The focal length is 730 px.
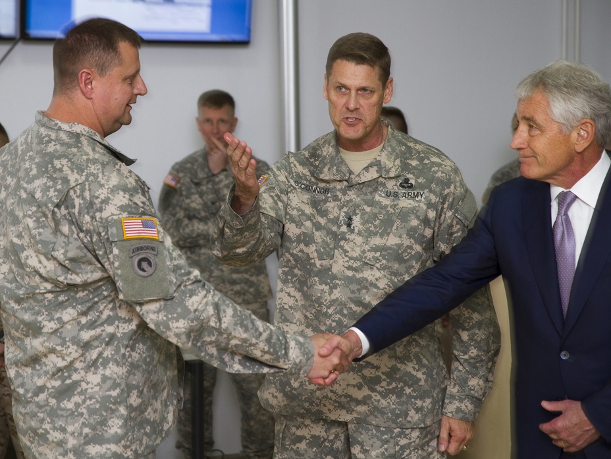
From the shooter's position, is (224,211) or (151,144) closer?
(224,211)

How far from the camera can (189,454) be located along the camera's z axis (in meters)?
4.01

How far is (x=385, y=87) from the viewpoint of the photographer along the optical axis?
2.38 meters

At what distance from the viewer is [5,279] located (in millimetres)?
1825

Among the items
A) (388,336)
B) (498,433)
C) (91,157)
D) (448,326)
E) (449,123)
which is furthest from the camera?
(449,123)

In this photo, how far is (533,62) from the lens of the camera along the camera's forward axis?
4601 millimetres

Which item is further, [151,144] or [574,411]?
[151,144]

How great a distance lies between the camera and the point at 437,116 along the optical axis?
4.51m

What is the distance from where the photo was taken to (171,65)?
411cm

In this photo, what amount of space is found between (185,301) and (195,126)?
2.55 metres

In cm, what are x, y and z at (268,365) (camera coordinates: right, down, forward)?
(-10, 36, 192)

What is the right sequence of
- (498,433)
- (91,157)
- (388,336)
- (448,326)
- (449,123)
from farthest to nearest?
(449,123) → (448,326) → (498,433) → (388,336) → (91,157)

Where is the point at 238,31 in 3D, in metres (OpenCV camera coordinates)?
(-0.38, -1.12, 4.13)

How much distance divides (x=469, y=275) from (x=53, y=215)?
1.18 meters

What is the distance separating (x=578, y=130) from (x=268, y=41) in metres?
2.63

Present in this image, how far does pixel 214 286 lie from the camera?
3933mm

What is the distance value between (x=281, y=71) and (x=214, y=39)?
1.36 feet

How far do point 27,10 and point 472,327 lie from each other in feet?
9.53

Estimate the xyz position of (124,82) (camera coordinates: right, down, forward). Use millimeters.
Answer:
(-481, -390, 1944)

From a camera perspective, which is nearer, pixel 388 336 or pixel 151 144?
pixel 388 336

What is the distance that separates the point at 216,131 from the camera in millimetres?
4013

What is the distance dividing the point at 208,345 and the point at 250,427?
91.7 inches

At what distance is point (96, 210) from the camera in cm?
172
